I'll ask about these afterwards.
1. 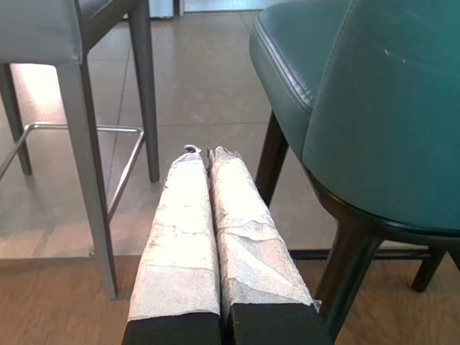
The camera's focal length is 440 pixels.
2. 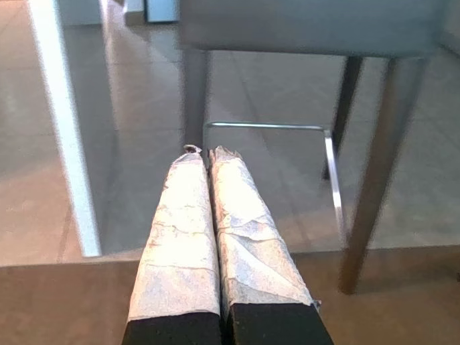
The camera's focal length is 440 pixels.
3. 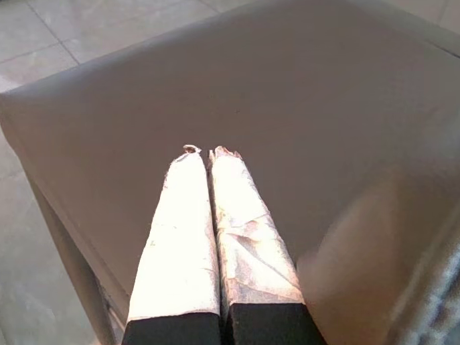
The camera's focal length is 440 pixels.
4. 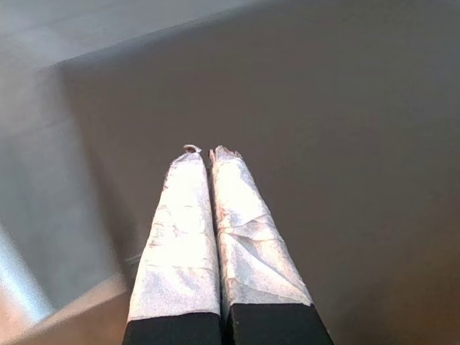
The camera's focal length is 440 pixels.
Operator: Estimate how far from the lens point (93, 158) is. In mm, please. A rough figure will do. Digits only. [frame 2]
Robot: 946
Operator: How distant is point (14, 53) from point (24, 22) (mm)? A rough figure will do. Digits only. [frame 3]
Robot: 263
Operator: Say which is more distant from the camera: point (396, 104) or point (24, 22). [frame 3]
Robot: point (24, 22)
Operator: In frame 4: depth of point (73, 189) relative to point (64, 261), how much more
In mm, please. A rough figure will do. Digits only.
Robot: 154
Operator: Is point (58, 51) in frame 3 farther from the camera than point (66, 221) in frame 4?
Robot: Yep
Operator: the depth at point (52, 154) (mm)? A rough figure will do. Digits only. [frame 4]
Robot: 1147
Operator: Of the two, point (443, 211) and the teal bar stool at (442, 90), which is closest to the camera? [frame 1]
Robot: teal bar stool at (442, 90)
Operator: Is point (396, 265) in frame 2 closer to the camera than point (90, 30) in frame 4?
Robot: Yep
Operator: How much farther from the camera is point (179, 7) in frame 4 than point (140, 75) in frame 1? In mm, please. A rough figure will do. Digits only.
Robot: 717
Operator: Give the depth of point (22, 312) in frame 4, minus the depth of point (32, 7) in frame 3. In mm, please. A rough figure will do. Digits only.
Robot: -1108
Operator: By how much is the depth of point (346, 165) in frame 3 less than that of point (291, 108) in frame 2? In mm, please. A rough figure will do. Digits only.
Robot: 1411
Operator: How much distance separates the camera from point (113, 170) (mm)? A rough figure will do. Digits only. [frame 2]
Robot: 1290
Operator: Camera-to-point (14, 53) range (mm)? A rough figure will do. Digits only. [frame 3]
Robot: 1614
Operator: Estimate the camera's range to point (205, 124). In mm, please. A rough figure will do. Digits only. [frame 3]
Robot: 287
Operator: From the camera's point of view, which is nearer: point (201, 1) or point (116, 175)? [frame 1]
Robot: point (116, 175)
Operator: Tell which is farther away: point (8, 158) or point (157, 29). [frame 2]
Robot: point (157, 29)
